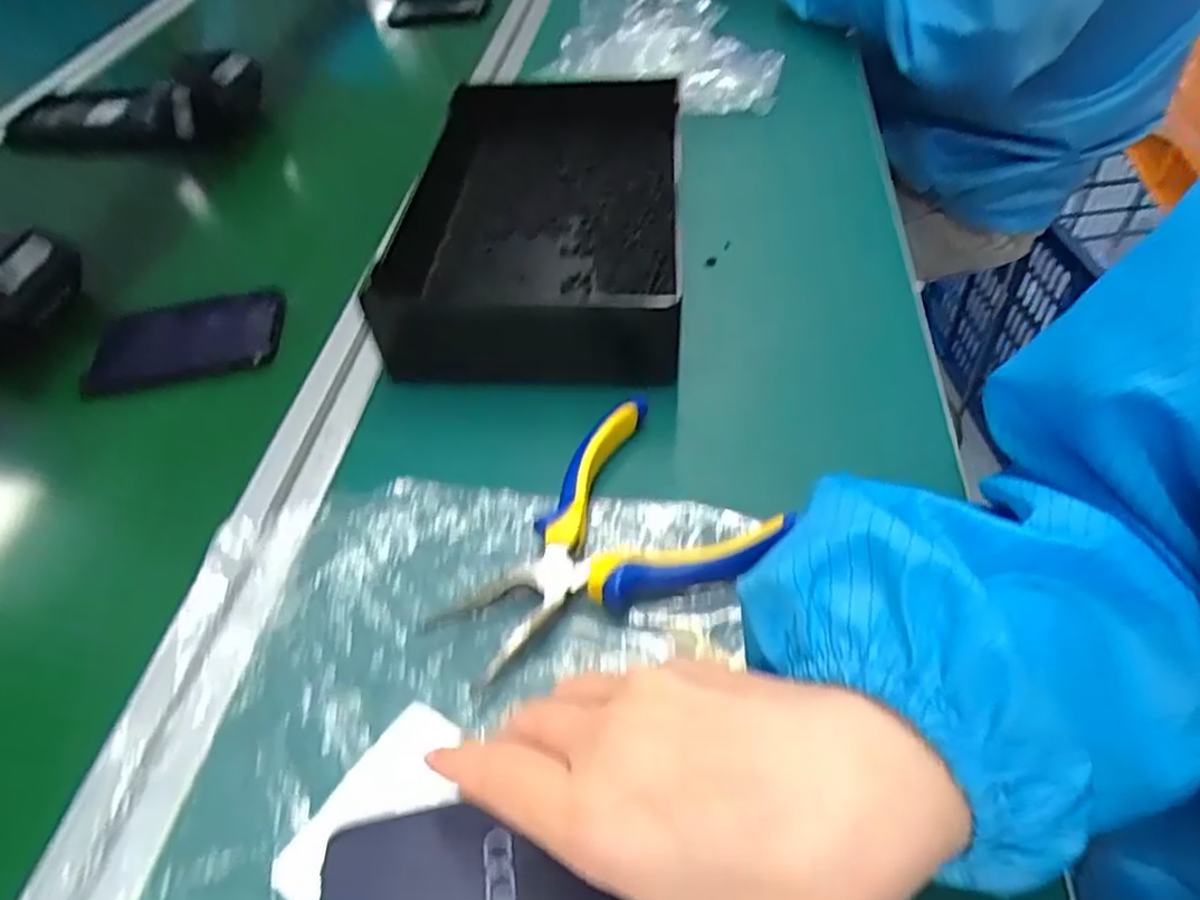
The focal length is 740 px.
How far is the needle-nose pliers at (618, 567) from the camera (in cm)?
31.1
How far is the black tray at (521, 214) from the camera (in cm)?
46.4
